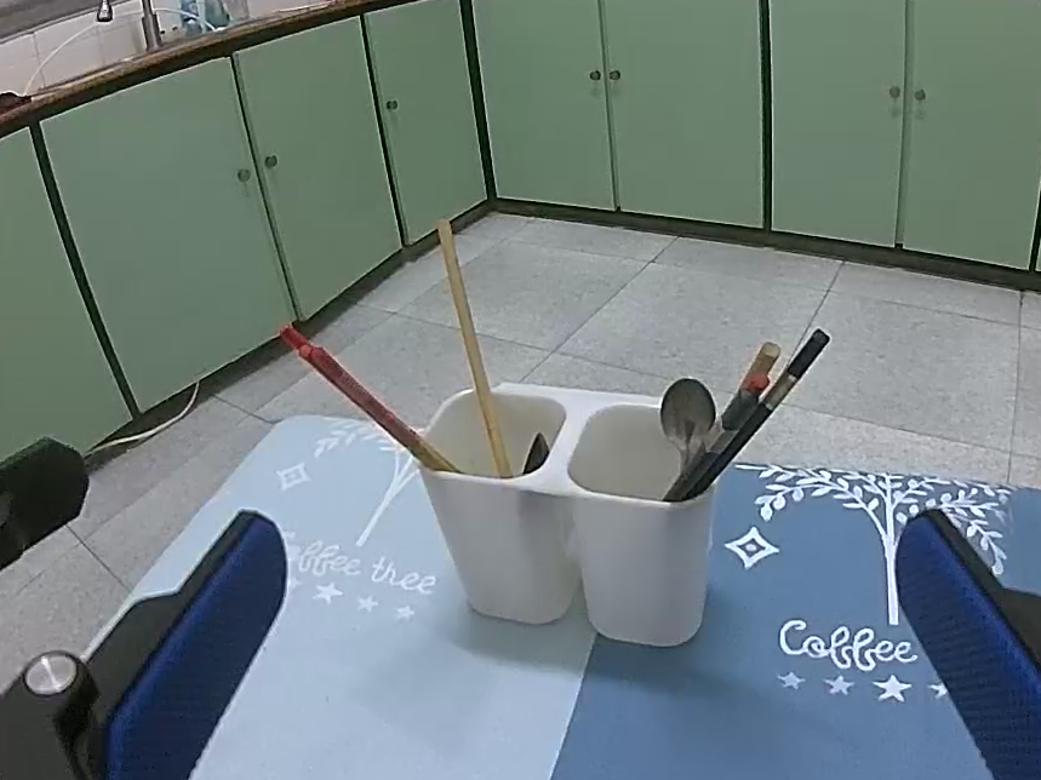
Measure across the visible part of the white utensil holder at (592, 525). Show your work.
True size ≈ 14.1 cm
Edge pixels: (429, 496), (710, 529)
Apparent size = √((710 - 429)² + (529 - 496)²) = 283 px
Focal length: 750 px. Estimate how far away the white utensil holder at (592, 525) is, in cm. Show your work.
Distance from the camera = focal length · true size / apparent size = 750 · 14.1 / 283 = 37.4 cm
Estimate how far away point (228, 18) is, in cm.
193.0
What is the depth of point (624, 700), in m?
0.359
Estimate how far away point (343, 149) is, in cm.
182.9
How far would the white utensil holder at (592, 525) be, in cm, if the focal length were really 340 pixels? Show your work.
Distance from the camera = focal length · true size / apparent size = 340 · 14.1 / 283 = 16.9 cm
